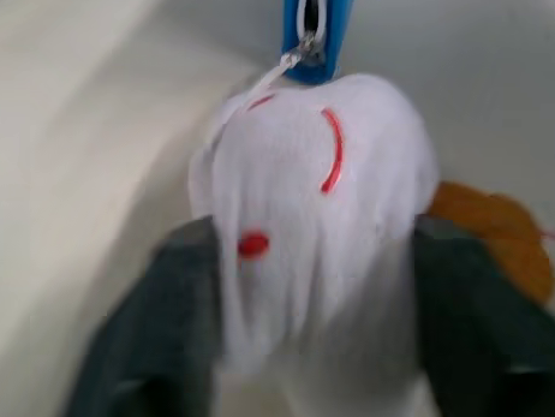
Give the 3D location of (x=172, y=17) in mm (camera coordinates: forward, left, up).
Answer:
(197, 45, 82)

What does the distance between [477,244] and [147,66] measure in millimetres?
139

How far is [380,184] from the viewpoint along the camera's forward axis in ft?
0.291

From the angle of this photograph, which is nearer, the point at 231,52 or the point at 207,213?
the point at 207,213

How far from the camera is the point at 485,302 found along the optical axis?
67mm

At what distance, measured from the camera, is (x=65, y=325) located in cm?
11.2

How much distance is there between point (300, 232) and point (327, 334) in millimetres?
18

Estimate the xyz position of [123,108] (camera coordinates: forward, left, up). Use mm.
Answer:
(159, 53, 34)

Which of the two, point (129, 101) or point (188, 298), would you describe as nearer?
point (188, 298)

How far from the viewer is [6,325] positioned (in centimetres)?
11.0

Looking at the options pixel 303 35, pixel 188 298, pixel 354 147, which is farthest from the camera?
pixel 303 35

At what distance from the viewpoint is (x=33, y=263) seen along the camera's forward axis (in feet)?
0.393

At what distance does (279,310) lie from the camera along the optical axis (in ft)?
0.258

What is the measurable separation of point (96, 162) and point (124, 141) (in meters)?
0.012

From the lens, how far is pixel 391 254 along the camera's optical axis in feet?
0.276

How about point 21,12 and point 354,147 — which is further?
point 21,12

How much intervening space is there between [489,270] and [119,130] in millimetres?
121

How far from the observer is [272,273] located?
7.8 centimetres

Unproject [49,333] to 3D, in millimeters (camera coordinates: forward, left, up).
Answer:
(110, 53, -29)

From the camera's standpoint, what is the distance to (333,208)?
0.080 metres

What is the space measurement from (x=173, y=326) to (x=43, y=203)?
87mm

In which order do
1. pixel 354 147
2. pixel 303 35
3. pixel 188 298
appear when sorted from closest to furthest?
pixel 188 298, pixel 354 147, pixel 303 35
